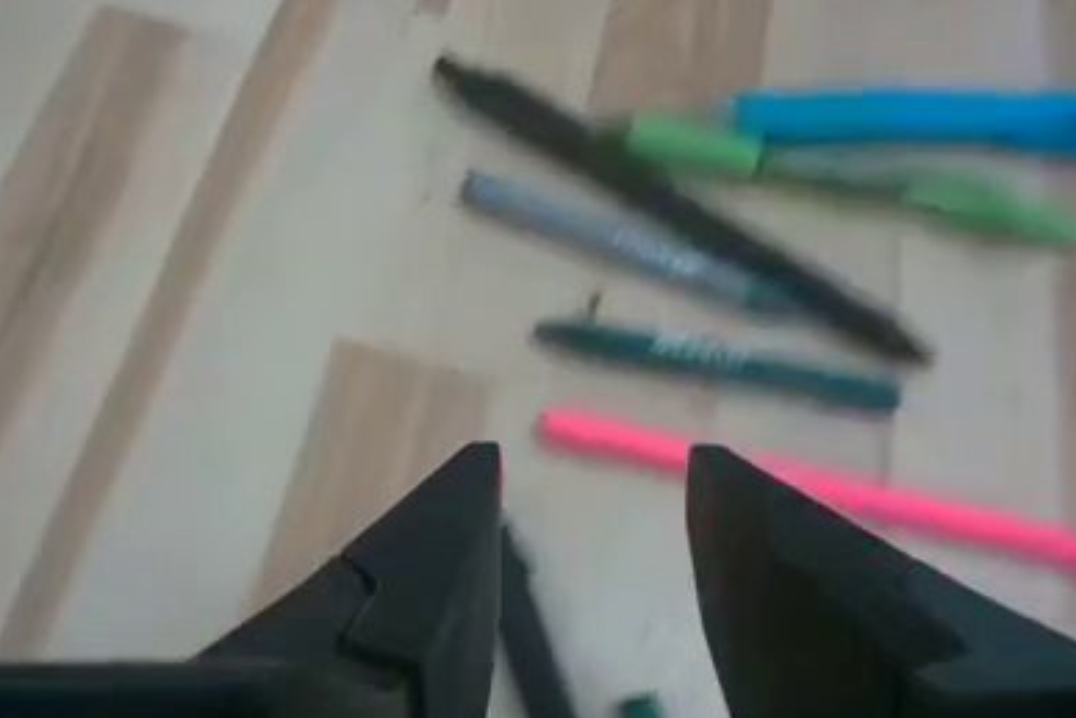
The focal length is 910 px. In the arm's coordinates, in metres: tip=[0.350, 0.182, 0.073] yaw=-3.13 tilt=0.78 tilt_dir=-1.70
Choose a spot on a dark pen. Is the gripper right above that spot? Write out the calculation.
Dark pen: at (542, 663)
Where the gripper would land: (502, 583)
Error right in the picture ≈ 0.008 m
Error up in the picture ≈ -0.016 m
Picture right, in the arm's axes = (cos(yaw), sin(yaw)) = (cos(-3.13), sin(-3.13)) = (-1.000, -0.012)
Picture up, in the arm's axes = (-sin(yaw), cos(yaw)) = (0.012, -1.000)
Move = error right × picture right + error up × picture up = 0.008 × (-1.000, -0.012) + (-0.016) × (0.012, -1.000) = (-0.008, 0.016) m
Target = tip + move = (0.350, 0.182) + (-0.008, 0.016) = (0.342, 0.198) m
Distance to move = √((-0.008)² + 0.016²) = 0.018 m
Lined up (within 0.02 m)? 0.018 < 0.02, so yes
